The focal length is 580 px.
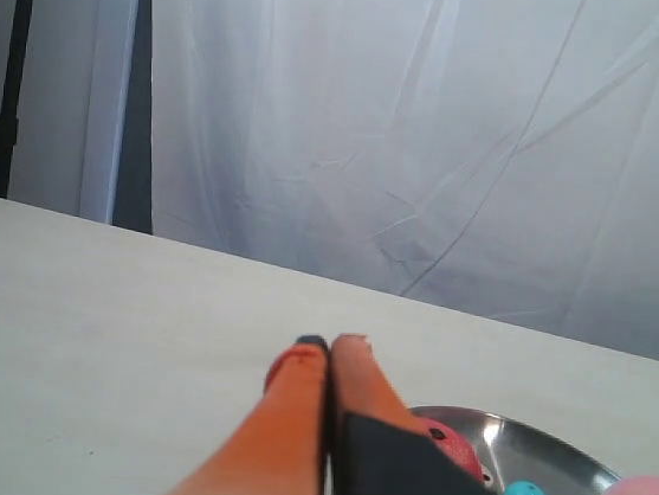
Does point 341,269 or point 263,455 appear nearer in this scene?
point 263,455

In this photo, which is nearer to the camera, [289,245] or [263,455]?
[263,455]

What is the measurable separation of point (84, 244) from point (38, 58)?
403mm

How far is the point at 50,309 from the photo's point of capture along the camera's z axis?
0.521 meters

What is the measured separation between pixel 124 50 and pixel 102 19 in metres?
0.053

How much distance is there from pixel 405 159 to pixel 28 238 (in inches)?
18.58

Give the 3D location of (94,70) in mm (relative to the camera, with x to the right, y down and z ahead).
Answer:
(-357, -269, 878)

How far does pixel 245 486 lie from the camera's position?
6.8 centimetres

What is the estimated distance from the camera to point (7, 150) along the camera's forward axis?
2.817 ft

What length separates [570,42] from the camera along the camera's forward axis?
2.381 ft

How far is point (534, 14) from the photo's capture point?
716 millimetres

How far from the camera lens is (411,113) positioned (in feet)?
2.538

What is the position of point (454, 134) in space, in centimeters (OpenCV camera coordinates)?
(16.8, -15.2, 77.8)

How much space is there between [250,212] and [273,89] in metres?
0.180

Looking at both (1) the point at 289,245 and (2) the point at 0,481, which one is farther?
(1) the point at 289,245

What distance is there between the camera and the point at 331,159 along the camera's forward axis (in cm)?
80.5

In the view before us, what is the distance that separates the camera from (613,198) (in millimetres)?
796

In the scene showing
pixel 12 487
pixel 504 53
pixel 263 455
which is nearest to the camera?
pixel 263 455

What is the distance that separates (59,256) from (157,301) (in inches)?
4.97

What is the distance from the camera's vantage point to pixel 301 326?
60.0 cm

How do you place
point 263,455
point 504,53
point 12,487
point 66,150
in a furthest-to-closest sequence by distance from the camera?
point 66,150, point 504,53, point 12,487, point 263,455

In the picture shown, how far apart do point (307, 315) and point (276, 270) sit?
0.103m

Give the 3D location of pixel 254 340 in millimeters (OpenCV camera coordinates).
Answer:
(-71, 88, 556)
